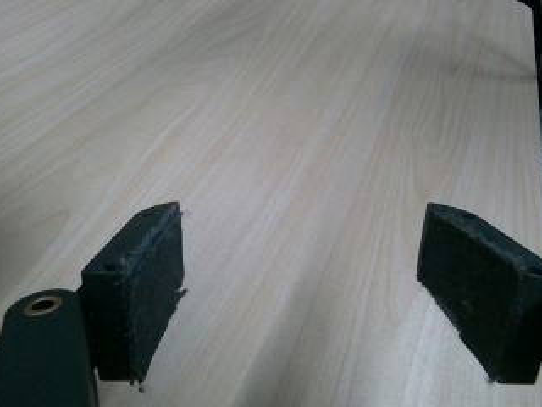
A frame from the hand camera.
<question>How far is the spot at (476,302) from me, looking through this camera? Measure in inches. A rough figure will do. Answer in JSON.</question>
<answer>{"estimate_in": 3}</answer>
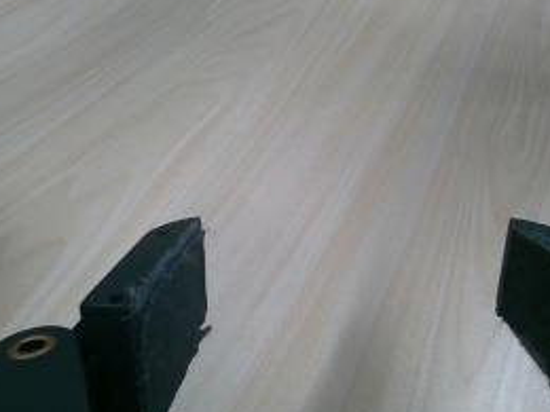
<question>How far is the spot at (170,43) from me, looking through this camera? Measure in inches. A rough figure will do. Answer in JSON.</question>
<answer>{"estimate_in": 12}</answer>
